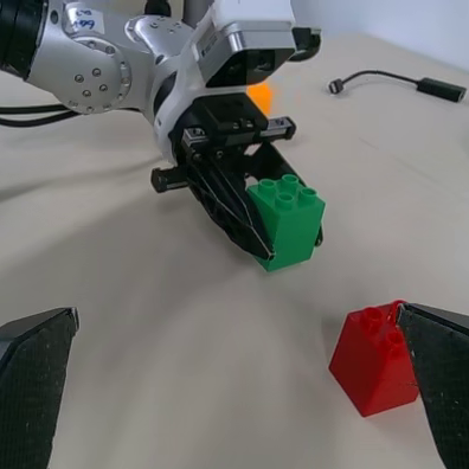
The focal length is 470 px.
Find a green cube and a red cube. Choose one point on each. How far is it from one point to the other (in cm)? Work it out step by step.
Green cube: at (291, 210), depth ≈ 25.1 cm
Red cube: at (371, 364), depth ≈ 19.8 cm
Offset in the image plane ≈ 7.7 cm
Depth offset = 25.1 − 19.8 = 5.3 cm
Distance = √(offset in the image plane² + depth offset²) = √(7.7² + 5.3²) = 9.3 cm
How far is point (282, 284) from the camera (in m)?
0.276
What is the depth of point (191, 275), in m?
0.277
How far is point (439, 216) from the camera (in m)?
0.360
